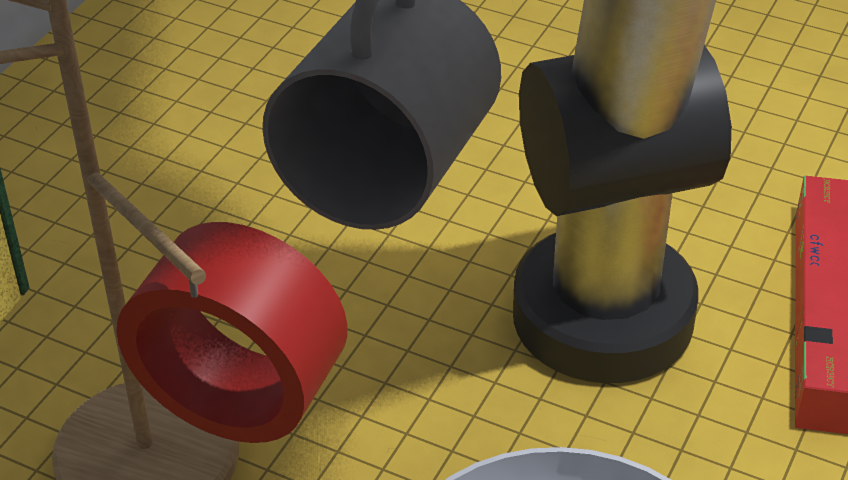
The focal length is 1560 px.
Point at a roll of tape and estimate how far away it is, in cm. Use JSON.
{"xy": [254, 303], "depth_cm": 69.0}
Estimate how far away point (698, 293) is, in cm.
98.0
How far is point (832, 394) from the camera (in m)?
0.914
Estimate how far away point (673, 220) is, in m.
1.076
